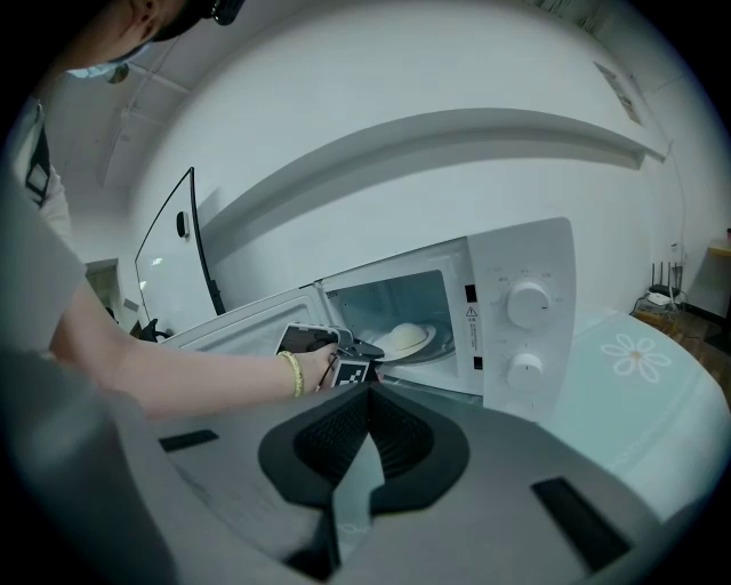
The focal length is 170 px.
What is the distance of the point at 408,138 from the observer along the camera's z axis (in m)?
0.582

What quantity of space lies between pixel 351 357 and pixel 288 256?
2.428ft

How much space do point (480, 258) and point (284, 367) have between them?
0.245 meters

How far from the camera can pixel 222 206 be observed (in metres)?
0.645

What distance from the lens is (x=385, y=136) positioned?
1.794 ft

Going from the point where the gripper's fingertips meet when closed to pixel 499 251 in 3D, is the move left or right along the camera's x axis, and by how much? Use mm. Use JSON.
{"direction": "right", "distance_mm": 130}

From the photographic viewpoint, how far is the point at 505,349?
0.510 feet

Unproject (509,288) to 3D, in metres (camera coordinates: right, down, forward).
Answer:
(0.136, -0.005, 0.137)

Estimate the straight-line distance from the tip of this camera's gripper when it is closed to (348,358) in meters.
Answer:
0.115

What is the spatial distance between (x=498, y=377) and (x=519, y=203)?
2.706 ft

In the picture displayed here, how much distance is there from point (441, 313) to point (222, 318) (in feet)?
1.782

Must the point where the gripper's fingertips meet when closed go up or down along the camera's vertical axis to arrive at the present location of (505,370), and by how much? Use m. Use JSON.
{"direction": "down", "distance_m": 0.036}

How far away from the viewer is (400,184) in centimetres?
65.4

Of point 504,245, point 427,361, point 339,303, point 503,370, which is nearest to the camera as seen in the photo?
point 504,245

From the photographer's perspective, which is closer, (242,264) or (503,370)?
(503,370)

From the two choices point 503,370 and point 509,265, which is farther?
point 503,370

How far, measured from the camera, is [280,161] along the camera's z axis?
1.839 ft

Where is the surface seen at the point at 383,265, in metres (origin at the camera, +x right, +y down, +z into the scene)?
(0.026, -0.046, 0.277)

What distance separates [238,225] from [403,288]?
976mm

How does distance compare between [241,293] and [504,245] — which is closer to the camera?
[504,245]

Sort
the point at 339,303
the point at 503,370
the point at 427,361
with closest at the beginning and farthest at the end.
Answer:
the point at 503,370 → the point at 427,361 → the point at 339,303

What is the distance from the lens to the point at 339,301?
17.63 inches

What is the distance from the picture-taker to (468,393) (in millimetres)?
239

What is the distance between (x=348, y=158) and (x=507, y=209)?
73.5 centimetres

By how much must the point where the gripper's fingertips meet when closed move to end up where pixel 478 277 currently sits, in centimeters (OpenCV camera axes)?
(12.1, -7.1, 5.3)

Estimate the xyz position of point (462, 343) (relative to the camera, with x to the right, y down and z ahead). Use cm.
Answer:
(13.6, 7.1, 22.6)

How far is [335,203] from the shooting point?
71.7 centimetres
